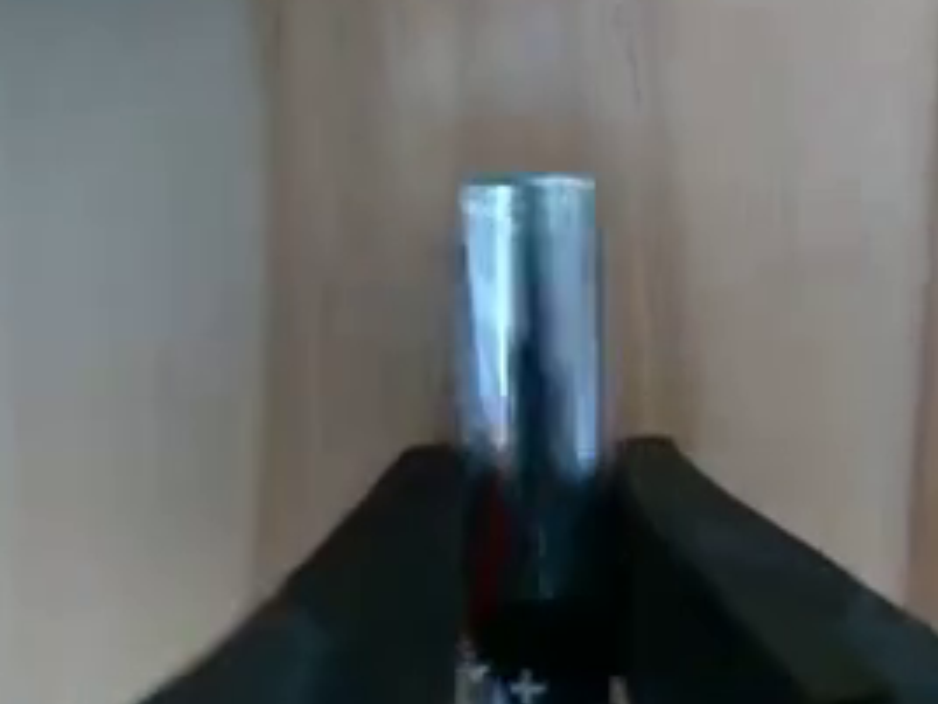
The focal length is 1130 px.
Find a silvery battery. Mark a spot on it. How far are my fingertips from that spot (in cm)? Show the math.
Where the fingertips would meet: at (521, 501), depth ≈ 10.9 cm
Silvery battery: at (530, 334), depth ≈ 9.0 cm
Ahead = object depth - fingertip depth = 9.0 - 10.9 = -1.9 cm
Right of the fingertips ≈ -0.1 cm
Down from the fingertips ≈ -1.6 cm
Straight-line distance = sqrt(ahead^2 + right^2 + down^2) = sqrt((-1.9)^2 + (-0.1)^2 + (-1.6)^2) = 2.5 cm
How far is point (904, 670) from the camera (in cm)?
6.4
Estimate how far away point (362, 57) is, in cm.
8.8
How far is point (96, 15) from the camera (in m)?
0.086
